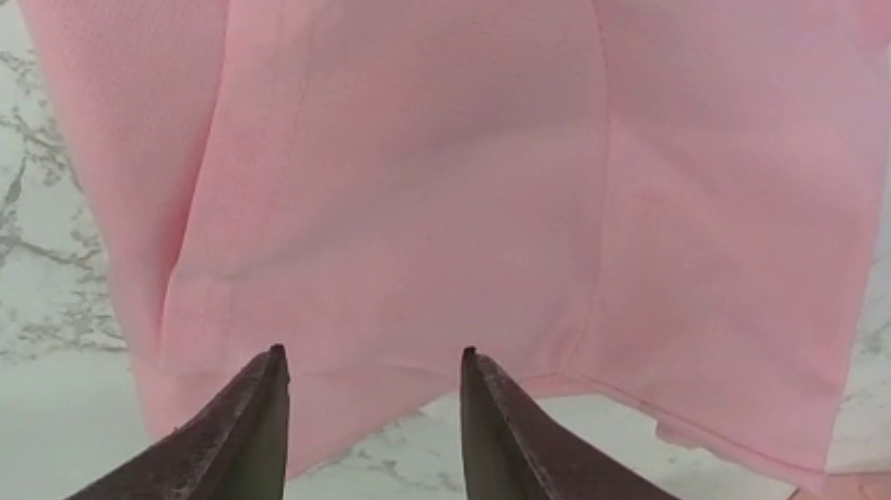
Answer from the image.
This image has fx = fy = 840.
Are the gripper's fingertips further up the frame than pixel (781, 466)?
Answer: Yes.
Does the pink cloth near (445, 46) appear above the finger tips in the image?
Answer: Yes.
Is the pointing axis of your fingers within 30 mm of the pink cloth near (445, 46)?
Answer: Yes.
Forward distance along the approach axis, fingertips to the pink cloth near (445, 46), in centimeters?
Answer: 8.3 cm.
